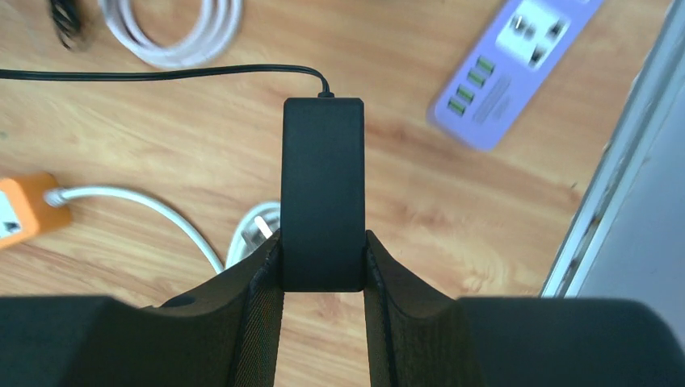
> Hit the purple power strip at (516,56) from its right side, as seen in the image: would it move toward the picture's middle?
Yes
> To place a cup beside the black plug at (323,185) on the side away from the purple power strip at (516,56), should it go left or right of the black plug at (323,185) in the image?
Left
